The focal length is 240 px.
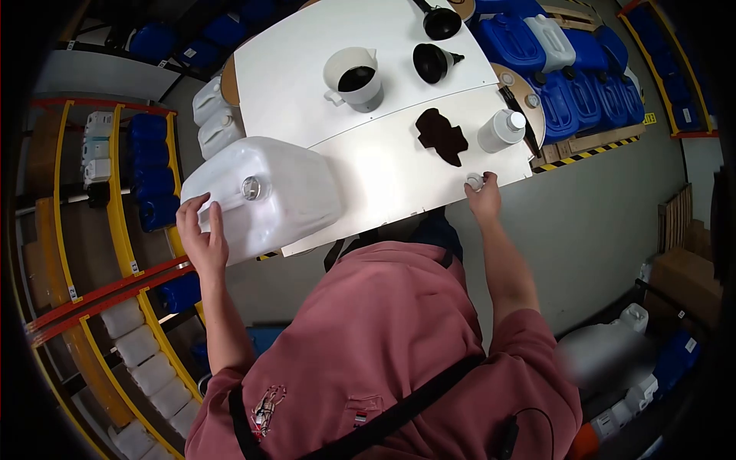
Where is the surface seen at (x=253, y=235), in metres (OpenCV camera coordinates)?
(-0.200, 0.017, 0.367)

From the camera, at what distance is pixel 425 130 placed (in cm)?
64.5

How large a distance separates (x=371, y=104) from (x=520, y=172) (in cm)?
51.3

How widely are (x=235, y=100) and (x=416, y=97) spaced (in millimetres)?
735

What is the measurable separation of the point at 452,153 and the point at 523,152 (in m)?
0.252

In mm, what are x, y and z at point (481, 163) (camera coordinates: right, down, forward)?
(335, -187, 642)

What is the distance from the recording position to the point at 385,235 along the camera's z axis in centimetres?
139.1

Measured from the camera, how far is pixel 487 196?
20.26 inches

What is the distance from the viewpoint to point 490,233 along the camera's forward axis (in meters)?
0.458

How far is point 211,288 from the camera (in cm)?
30.2

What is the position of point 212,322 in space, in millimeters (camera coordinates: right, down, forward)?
(-265, 163, 304)

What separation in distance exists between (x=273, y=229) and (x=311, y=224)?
0.130m

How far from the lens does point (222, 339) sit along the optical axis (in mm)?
301

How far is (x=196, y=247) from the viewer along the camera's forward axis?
28.4 centimetres

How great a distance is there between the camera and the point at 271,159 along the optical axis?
1.251ft

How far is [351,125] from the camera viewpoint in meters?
0.692
